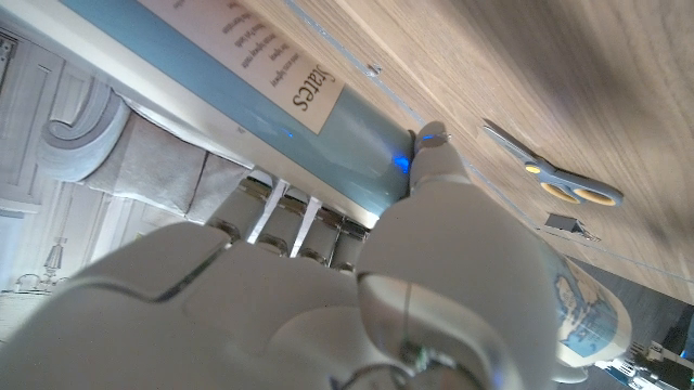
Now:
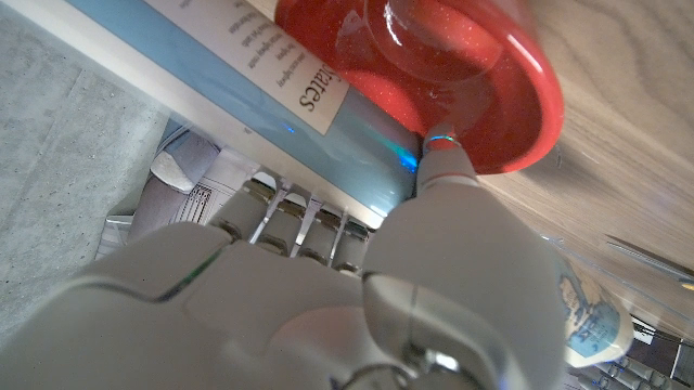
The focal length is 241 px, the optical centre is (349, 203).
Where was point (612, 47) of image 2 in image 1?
out of view
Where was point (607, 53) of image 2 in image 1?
out of view
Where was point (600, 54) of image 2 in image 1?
out of view
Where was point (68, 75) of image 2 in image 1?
out of view
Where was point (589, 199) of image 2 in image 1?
[475, 61]
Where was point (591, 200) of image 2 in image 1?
[477, 63]
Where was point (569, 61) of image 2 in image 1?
out of view
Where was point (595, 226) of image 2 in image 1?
[477, 108]
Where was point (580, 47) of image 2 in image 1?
out of view
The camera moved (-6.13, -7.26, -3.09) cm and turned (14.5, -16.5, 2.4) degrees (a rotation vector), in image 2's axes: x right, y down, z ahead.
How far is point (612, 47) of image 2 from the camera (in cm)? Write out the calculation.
In image 1: out of view, so can't triangulate
Estimated depth ≈ 11.4 cm
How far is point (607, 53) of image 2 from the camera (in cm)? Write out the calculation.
In image 1: out of view, so can't triangulate
Estimated depth ≈ 11.7 cm
